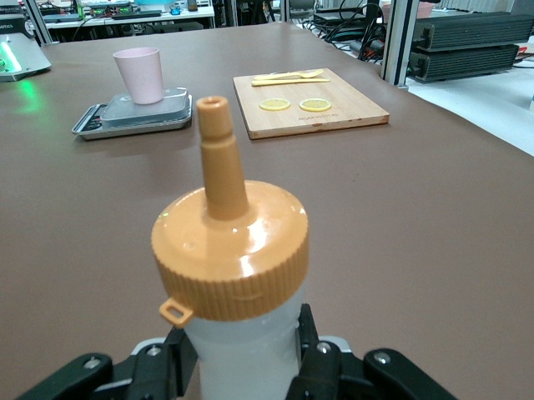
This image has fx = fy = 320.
<question>If a flashlight at the bottle @ (230, 241) were aimed straight at the paper cup @ (138, 62), which way across the photo would its beam point, left or right?</question>
<answer>Left.</answer>
<question>From the camera, which is not to the left of the other, the bottle @ (230, 241) or the paper cup @ (138, 62)?</question>
<answer>The bottle.</answer>
<question>For a loop over y counting down from height-1 in top-left-origin pixel coordinates, which is reached first, the bottle @ (230, 241) or the paper cup @ (138, 62)?</question>
<answer>The bottle.</answer>
